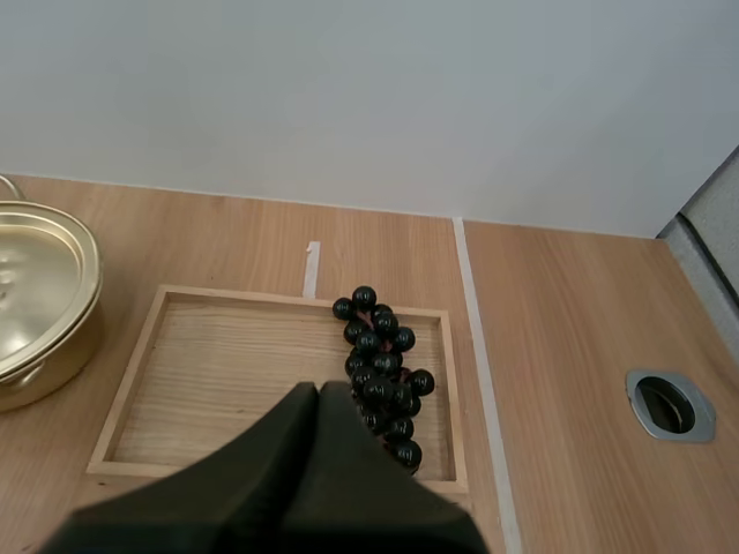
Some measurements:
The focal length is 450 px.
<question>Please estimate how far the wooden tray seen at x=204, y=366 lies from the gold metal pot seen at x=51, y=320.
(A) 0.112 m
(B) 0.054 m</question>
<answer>(A) 0.112 m</answer>
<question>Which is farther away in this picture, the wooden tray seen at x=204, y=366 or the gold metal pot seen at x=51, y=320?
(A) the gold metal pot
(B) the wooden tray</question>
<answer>(B) the wooden tray</answer>
